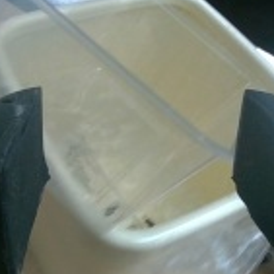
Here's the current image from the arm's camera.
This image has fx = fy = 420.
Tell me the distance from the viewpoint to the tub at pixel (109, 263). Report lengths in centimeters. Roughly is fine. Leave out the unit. 19
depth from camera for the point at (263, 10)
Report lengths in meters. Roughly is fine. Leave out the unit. 1.16
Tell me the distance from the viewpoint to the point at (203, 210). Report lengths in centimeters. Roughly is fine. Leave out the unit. 19
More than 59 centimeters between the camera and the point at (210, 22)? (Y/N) N.
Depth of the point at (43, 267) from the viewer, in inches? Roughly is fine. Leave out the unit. 12
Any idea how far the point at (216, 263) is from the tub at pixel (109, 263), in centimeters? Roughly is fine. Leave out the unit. 6
